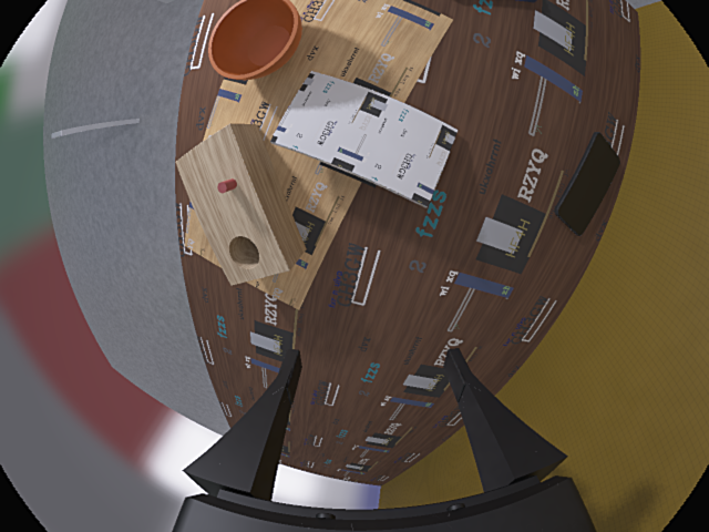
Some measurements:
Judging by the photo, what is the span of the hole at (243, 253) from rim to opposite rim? 4.3 cm
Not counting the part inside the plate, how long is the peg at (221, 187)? 2.0 cm
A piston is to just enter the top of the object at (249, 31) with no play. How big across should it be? 10.2 cm
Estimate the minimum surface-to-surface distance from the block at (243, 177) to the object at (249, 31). 5.1 cm
